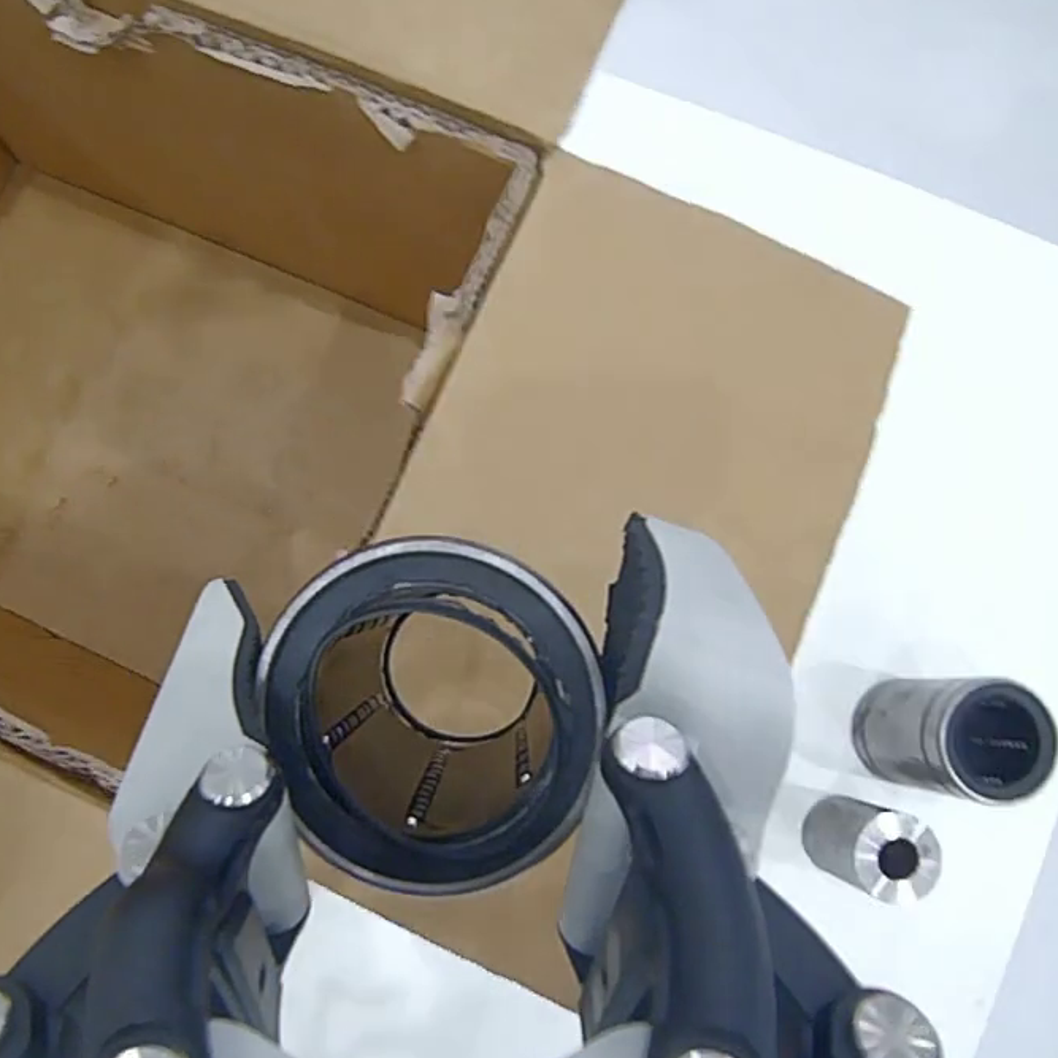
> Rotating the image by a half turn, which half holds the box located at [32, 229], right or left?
right
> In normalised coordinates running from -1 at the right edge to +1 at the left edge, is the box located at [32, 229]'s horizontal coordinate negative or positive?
positive
